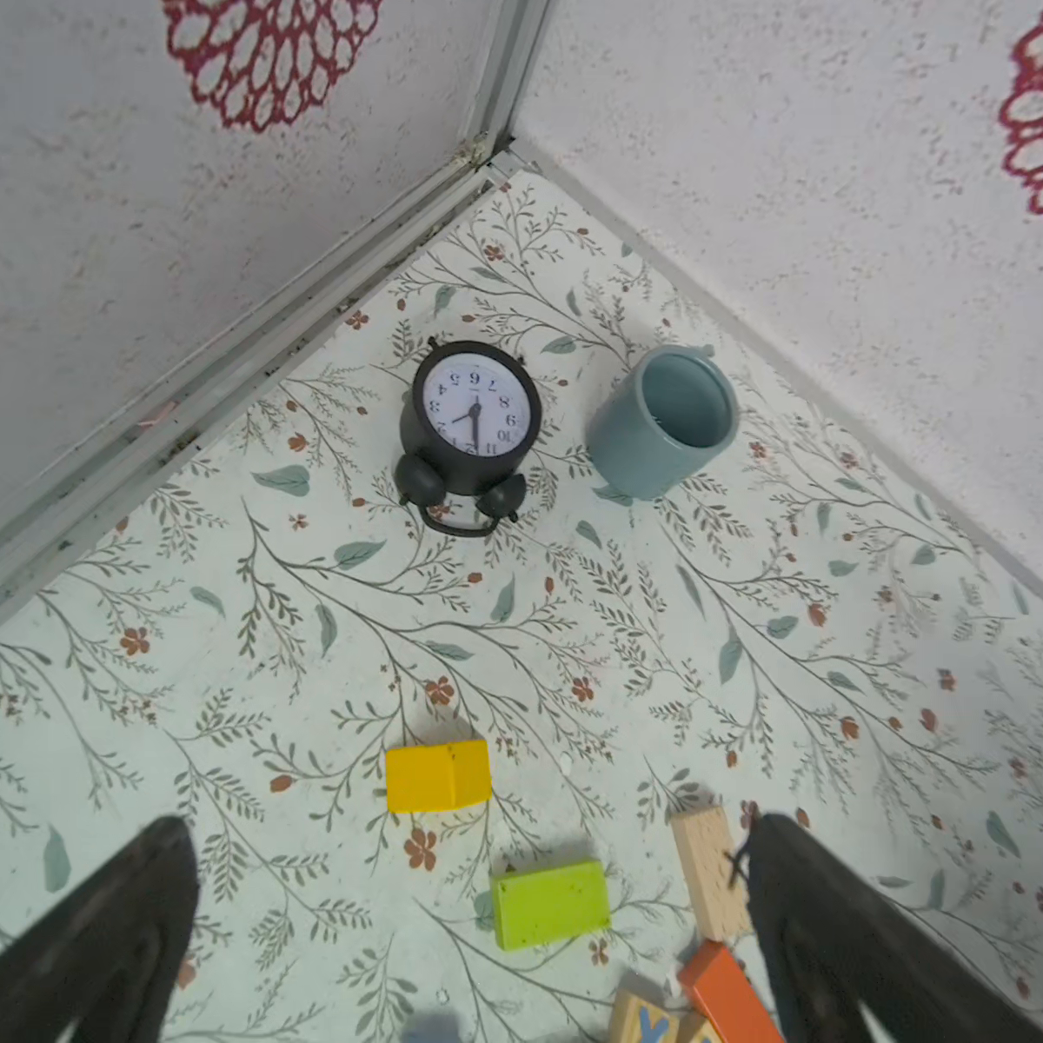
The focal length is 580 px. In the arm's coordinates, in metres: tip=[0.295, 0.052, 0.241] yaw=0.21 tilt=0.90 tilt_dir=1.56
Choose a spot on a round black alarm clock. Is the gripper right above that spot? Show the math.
Round black alarm clock: at (471, 415)
Spot straight below the gripper: (351, 806)
Offset right in the image ≈ 0.057 m
Offset up in the image ≈ 0.214 m
Image right, in the arm's axes = (cos(yaw), sin(yaw)) = (cos(0.21), sin(0.21)) = (0.978, 0.208)
Image up, in the arm's axes = (-sin(yaw), cos(yaw)) = (-0.208, 0.978)
Move = offset right × image right + offset up × image up = 0.057 × (0.978, 0.208) + 0.214 × (-0.208, 0.978) = (0.011, 0.221) m
New position = tip + move = (0.295, 0.052) + (0.011, 0.221) = (0.306, 0.273) m
Distance to move = √(0.011² + 0.221²) = 0.221 m
Lined up (within 0.02 m)? 0.221 ≥ 0.02, so no
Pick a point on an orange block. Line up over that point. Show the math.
Orange block: at (714, 983)
Spot straight below the gripper: (351, 806)
Offset right in the image ≈ 0.196 m
Offset up in the image ≈ -0.084 m
Image right, in the arm's axes = (cos(yaw), sin(yaw)) = (cos(0.21), sin(0.21)) = (0.978, 0.208)
Image up, in the arm's axes = (-sin(yaw), cos(yaw)) = (-0.208, 0.978)
Move = offset right × image right + offset up × image up = 0.196 × (0.978, 0.208) + (-0.084) × (-0.208, 0.978) = (0.209, -0.041) m
New position = tip + move = (0.295, 0.052) + (0.209, -0.041) = (0.504, 0.011) m
Distance to move = √(0.209² + (-0.041)²) = 0.213 m
Already lined up (within 0.02 m)? 0.213 ≥ 0.02, so no
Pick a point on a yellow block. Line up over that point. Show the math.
Yellow block: at (436, 776)
Spot straight below the gripper: (351, 806)
Offset right in the image ≈ 0.040 m
Offset up in the image ≈ 0.013 m
Image right, in the arm's axes = (cos(yaw), sin(yaw)) = (cos(0.21), sin(0.21)) = (0.978, 0.208)
Image up, in the arm's axes = (-sin(yaw), cos(yaw)) = (-0.208, 0.978)
Move = offset right × image right + offset up × image up = 0.040 × (0.978, 0.208) + 0.013 × (-0.208, 0.978) = (0.036, 0.021) m
New position = tip + move = (0.295, 0.052) + (0.036, 0.021) = (0.331, 0.073) m
Distance to move = √(0.036² + 0.021²) = 0.042 m
Already lined up (within 0.02 m)? 0.042 ≥ 0.02, so no
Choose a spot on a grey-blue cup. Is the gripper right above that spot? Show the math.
Grey-blue cup: at (686, 421)
Spot straight below the gripper: (351, 806)
Offset right in the image ≈ 0.208 m
Offset up in the image ≈ 0.224 m
Image right, in the arm's axes = (cos(yaw), sin(yaw)) = (cos(0.21), sin(0.21)) = (0.978, 0.208)
Image up, in the arm's axes = (-sin(yaw), cos(yaw)) = (-0.208, 0.978)
Move = offset right × image right + offset up × image up = 0.208 × (0.978, 0.208) + 0.224 × (-0.208, 0.978) = (0.157, 0.262) m
New position = tip + move = (0.295, 0.052) + (0.157, 0.262) = (0.452, 0.314) m
Distance to move = √(0.157² + 0.262²) = 0.305 m
Lined up (within 0.02 m)? 0.305 ≥ 0.02, so no
